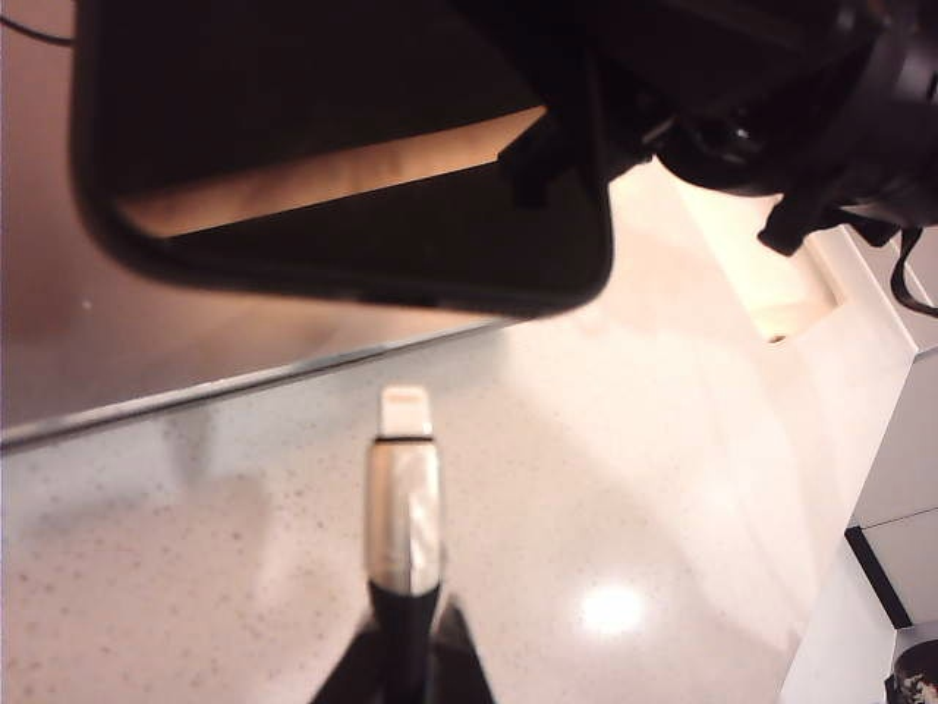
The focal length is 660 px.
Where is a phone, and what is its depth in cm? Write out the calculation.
Pixel: (353, 163)
Edges: (72, 144), (601, 162)
Size in the image = √((601 - 72)² + (162 - 144)²) = 529 px
True size ≈ 8.2 cm
Distance = focal length · true size / size in the image = 660 · 8.2 / 529 = 10.2 cm
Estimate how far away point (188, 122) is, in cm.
8.3
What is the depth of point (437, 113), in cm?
10.6
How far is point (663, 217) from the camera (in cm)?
50.1
